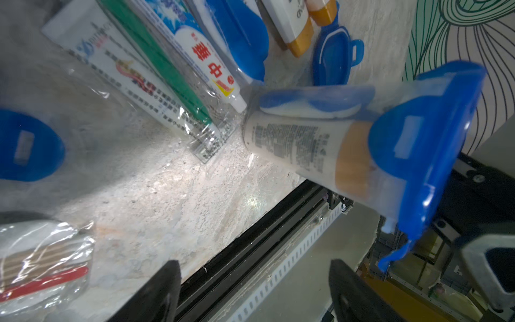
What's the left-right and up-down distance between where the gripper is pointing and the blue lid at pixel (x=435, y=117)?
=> Right 3.1 inches, up 2.7 inches.
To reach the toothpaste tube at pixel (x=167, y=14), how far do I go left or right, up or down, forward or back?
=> Left 2.1 inches, up 4.6 inches, forward 3.1 inches.
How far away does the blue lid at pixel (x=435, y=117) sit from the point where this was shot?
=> Around 3.0 inches.
